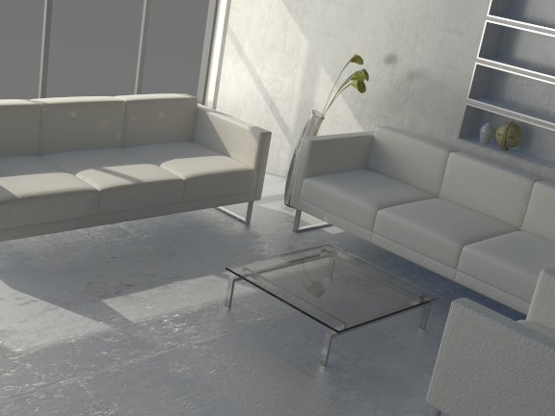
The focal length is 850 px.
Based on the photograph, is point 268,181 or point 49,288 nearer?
point 49,288

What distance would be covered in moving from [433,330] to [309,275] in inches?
27.0

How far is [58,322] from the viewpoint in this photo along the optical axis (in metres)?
3.71

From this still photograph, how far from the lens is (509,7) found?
5.26 m

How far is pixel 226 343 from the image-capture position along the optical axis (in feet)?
12.4

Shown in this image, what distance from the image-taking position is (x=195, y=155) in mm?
5169

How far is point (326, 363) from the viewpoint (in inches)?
147

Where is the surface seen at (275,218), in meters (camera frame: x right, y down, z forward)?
(-0.02, 0.07, 5.50)

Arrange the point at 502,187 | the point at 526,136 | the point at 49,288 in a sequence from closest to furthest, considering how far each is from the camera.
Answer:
the point at 49,288, the point at 502,187, the point at 526,136

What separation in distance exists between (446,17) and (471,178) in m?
1.04

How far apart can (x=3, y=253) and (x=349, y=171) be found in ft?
7.26

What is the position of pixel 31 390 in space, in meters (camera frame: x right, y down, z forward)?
(-0.93, 0.69, 3.18)

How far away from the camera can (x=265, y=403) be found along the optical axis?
3.36m

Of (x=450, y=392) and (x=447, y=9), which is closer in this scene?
(x=450, y=392)

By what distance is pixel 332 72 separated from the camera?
19.7 ft

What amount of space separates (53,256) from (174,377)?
4.12 ft

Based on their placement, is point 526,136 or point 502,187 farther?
point 526,136

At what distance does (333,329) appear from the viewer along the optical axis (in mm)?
3676

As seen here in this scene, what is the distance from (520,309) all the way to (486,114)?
5.30 feet

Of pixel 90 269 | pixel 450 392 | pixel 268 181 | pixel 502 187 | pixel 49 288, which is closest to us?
pixel 450 392

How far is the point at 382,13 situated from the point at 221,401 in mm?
3218

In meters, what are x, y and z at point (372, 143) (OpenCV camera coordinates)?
(0.61, -0.41, 5.55)

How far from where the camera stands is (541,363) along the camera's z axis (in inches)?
115
